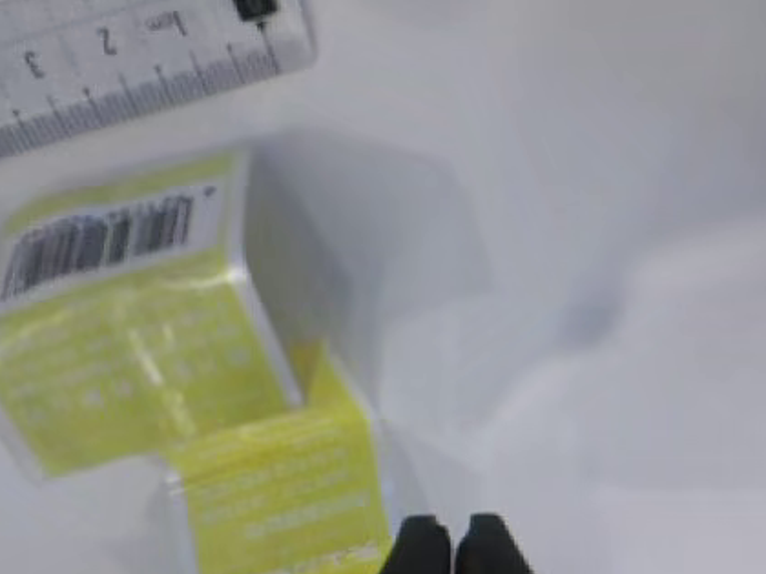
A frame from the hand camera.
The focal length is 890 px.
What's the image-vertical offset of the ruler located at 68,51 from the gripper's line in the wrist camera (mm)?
61 mm up
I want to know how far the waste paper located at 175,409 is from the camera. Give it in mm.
111 mm
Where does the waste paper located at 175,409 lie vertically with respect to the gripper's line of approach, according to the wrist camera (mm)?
21 mm up
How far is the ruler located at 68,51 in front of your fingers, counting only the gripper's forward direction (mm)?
27 mm
